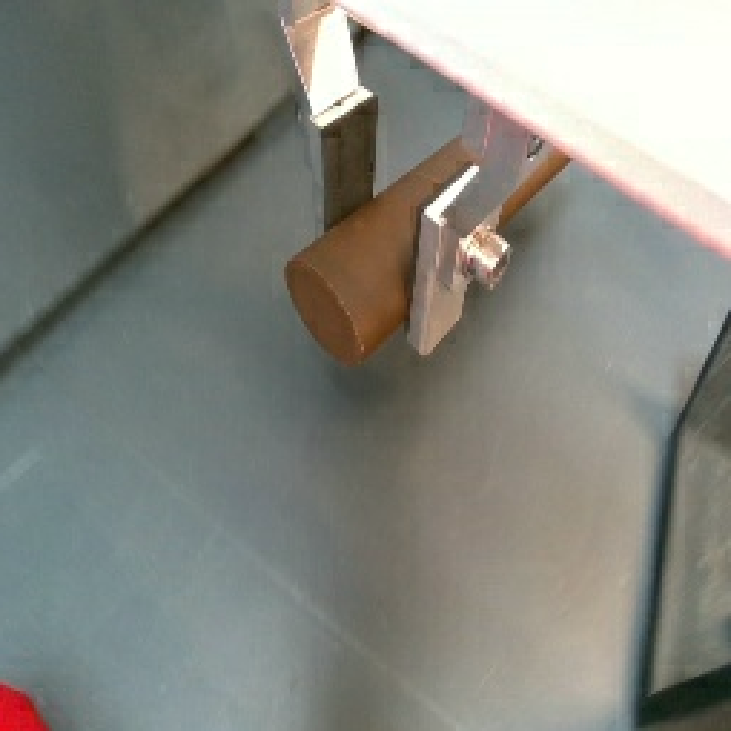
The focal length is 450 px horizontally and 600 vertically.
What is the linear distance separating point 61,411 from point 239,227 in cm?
8.9

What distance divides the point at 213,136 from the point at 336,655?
0.175 metres

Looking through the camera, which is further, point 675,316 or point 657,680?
point 675,316

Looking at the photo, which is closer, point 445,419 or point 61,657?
point 61,657

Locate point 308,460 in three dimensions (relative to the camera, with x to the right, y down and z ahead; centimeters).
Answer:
(-1.9, 2.3, 14.7)

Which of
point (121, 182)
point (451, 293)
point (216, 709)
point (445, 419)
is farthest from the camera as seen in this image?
point (121, 182)

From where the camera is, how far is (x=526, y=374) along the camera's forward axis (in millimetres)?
169

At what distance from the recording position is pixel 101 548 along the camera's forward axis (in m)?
0.129

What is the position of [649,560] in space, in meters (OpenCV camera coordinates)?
(0.087, 0.045, 0.138)

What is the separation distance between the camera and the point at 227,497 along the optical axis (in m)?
0.139

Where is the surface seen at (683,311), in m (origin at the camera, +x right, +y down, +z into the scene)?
(0.135, -0.017, 0.191)

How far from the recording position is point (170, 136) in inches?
7.59

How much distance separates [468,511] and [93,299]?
0.153 metres

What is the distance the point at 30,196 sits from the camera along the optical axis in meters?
0.156

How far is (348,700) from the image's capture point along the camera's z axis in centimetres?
11.5

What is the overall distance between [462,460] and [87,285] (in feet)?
0.490

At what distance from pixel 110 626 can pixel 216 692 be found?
1.30 inches

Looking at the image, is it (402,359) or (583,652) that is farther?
(402,359)

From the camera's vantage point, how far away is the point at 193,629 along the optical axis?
0.120 meters

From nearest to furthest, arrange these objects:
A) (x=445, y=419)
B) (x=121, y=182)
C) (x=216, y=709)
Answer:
(x=216, y=709), (x=445, y=419), (x=121, y=182)

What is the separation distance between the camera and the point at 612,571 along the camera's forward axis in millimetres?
136

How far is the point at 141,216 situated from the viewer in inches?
7.19

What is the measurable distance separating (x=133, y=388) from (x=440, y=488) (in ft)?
0.356
